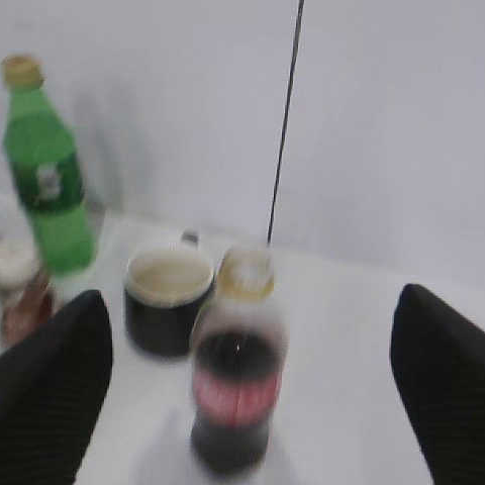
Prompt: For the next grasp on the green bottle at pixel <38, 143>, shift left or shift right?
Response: Left.

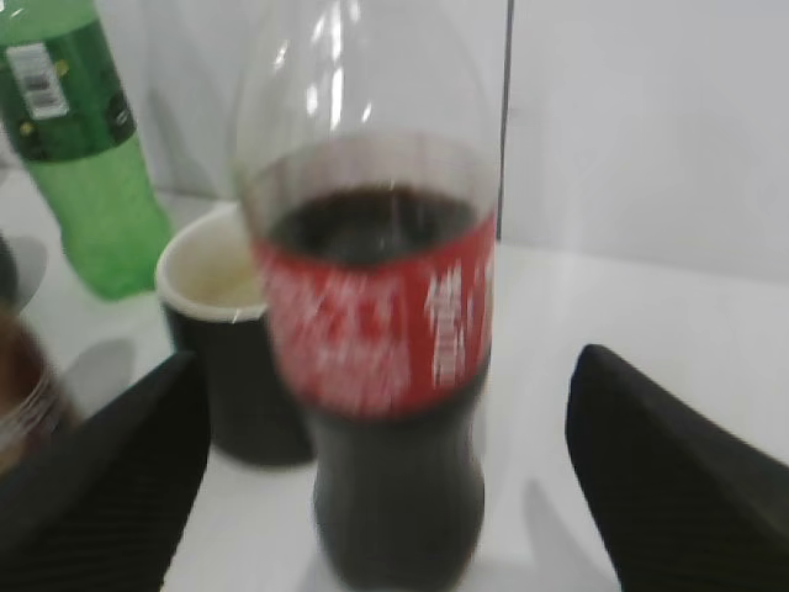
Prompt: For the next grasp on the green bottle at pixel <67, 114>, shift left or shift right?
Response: Left.

